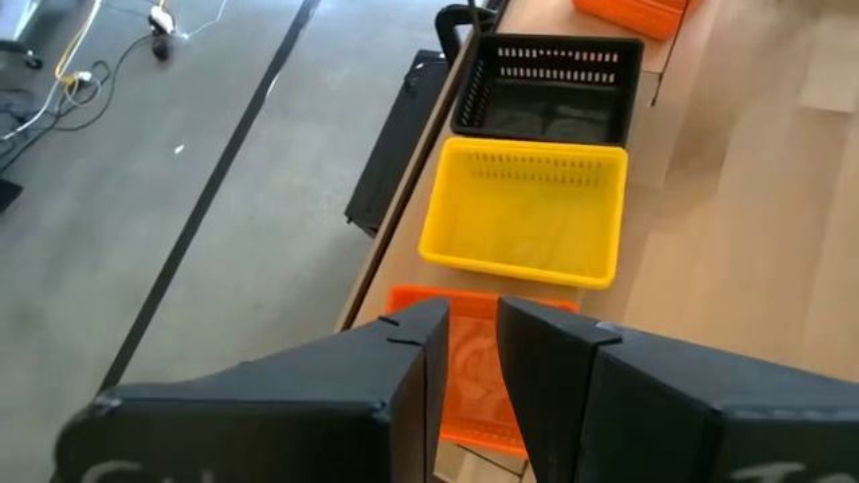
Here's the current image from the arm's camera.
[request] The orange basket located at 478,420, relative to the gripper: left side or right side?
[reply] Right.
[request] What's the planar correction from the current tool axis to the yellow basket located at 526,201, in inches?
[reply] Right 3in / down 2in.
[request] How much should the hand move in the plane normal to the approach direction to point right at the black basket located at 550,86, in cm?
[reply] Right 11cm / up 6cm.
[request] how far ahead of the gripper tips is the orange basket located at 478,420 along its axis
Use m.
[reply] Approx. 0.20m.
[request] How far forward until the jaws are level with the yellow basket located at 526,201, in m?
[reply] Approx. 0.32m.
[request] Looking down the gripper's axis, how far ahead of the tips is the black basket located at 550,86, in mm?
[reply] Approx. 403mm.
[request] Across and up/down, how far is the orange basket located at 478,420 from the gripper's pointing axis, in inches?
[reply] Right 1in / down 8in.
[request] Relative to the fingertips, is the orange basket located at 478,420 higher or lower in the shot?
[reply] Lower.
